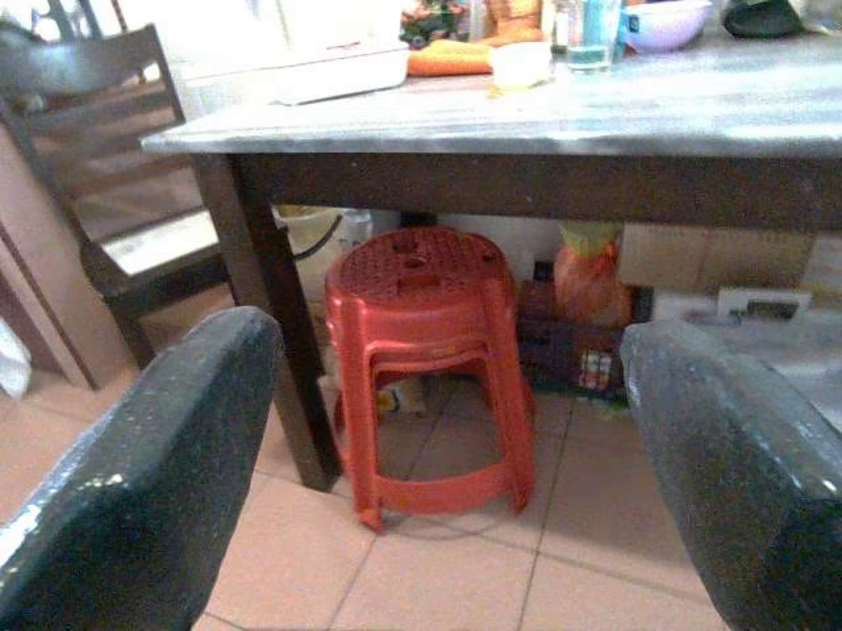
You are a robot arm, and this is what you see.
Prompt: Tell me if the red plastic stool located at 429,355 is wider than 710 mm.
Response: No

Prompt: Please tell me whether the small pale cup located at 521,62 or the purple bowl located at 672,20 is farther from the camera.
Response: My answer is the purple bowl.

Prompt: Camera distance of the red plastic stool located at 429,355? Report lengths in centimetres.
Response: It's roughly 76.4 cm from the lens.

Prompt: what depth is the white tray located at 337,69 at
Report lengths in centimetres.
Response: That's 75.7 cm.

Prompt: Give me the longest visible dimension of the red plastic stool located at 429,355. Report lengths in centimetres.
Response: I make the red plastic stool located at 429,355 about 49.6 cm.

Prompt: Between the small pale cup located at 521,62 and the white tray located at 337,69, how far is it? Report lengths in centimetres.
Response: Roughly 26.2 cm.

